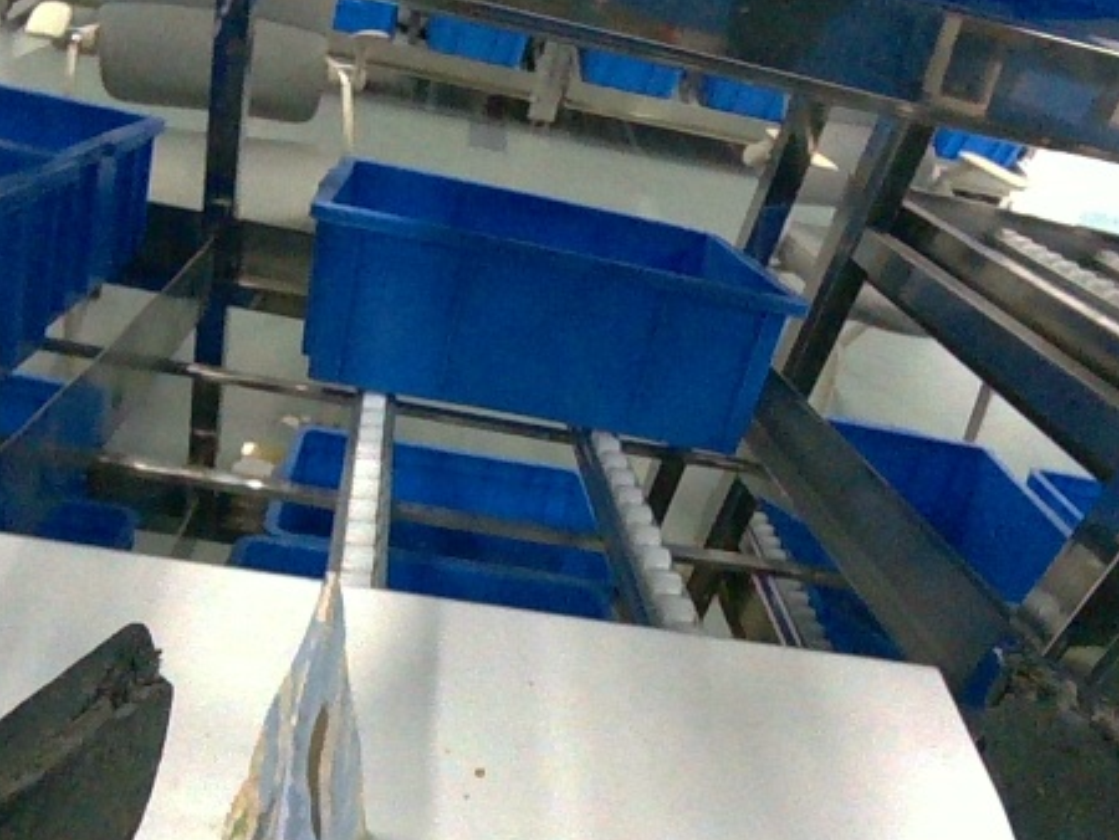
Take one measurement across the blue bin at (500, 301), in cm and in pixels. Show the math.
Real size ≈ 43.9 cm
Opposite edges: (315, 264), (770, 357)
Apparent size = √((770 - 315)² + (357 - 264)²) = 464 px
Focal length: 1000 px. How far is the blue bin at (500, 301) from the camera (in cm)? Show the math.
Depth = focal length × real size / apparent size = 1000 × 43.9 / 464 = 94.6 cm
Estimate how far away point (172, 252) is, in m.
1.18
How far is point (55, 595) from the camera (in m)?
0.50
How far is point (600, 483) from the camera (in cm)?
91.8
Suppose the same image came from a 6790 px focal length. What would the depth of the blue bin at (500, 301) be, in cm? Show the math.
Depth = focal length × real size / apparent size = 6790 × 43.9 / 464 = 642.4 cm
